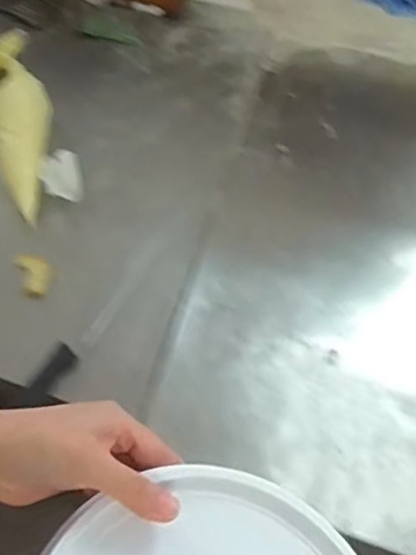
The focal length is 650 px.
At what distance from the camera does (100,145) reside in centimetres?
90.4

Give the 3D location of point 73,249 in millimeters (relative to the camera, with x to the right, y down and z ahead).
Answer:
(-178, -37, 840)

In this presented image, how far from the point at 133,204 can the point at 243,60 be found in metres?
0.363

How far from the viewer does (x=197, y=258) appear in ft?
2.797

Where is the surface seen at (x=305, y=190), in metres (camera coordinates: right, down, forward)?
(0.139, -0.128, 0.950)

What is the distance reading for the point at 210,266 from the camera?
851 millimetres

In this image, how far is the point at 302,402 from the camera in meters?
0.762

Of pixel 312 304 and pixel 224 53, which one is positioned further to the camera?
pixel 224 53

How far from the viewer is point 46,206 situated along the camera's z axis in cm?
83.4

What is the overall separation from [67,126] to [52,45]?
206mm

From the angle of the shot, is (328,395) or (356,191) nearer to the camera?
(328,395)

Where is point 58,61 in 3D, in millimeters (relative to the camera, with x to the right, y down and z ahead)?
(-241, -349, 996)

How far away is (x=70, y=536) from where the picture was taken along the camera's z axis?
14.30 inches

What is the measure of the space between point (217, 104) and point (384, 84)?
0.990ft

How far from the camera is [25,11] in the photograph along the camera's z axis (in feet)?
3.408

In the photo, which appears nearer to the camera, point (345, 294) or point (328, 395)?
point (328, 395)

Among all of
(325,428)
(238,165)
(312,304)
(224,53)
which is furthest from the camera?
(224,53)

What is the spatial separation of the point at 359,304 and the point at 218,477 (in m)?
0.490

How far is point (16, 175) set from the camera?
831 millimetres

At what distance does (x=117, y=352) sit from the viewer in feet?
2.437

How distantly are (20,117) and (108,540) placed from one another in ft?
2.143

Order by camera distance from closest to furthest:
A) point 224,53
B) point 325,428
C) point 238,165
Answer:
point 325,428 < point 238,165 < point 224,53

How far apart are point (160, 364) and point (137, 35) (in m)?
0.597
